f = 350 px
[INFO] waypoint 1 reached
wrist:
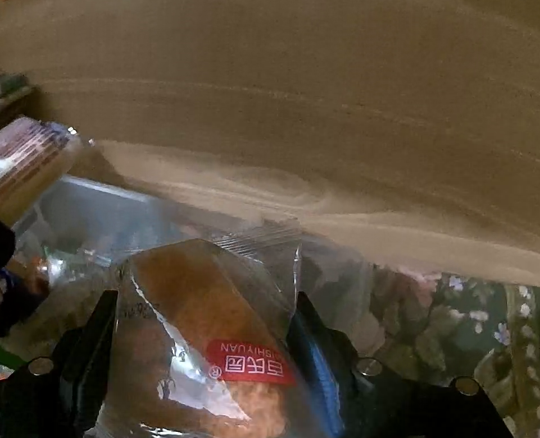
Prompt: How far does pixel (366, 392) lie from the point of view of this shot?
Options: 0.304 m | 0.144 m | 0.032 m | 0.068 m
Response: 0.068 m

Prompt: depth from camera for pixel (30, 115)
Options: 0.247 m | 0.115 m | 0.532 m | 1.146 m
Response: 0.247 m

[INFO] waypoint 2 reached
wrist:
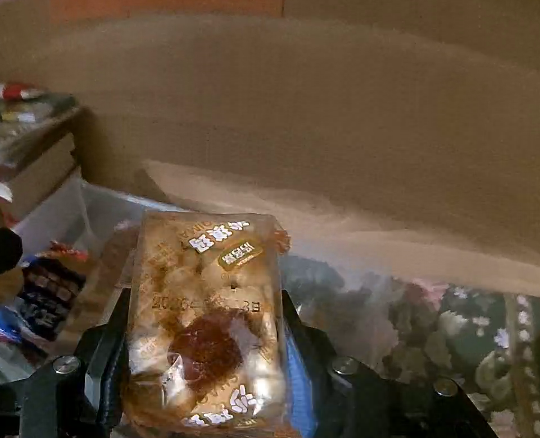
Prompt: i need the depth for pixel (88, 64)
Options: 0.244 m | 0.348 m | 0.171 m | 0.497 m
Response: 0.244 m

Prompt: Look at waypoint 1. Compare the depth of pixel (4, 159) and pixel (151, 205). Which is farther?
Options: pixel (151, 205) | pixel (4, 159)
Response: pixel (151, 205)

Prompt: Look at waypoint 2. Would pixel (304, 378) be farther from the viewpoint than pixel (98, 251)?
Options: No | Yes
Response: No

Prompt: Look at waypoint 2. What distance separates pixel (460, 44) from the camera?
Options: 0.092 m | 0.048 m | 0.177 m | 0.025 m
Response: 0.177 m

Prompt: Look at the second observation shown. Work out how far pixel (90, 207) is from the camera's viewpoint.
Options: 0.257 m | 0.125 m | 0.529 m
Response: 0.257 m

